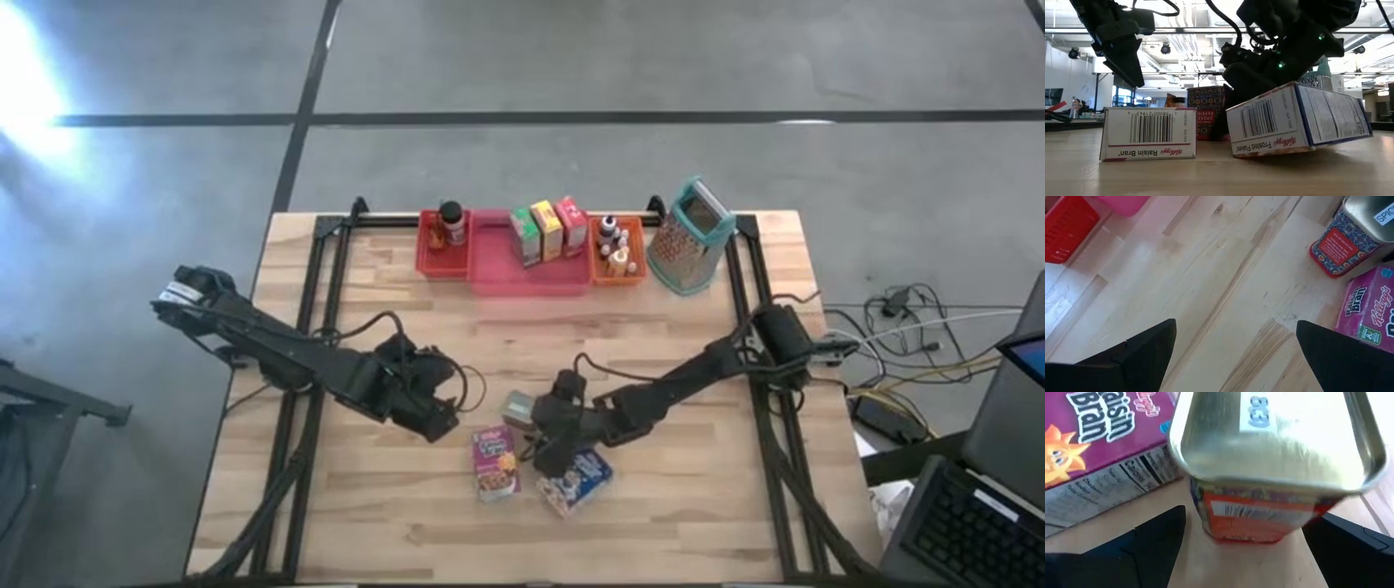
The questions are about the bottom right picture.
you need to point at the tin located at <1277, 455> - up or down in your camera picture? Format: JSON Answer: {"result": "up"}
